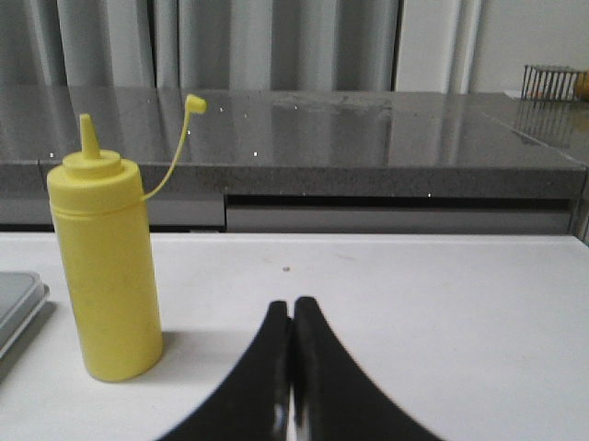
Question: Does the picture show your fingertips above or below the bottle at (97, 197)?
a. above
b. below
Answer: b.

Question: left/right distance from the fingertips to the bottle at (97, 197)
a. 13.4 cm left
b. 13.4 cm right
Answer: a.

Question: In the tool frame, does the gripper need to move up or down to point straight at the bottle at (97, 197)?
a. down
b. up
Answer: a.

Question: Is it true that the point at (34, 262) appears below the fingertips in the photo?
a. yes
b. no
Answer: b.

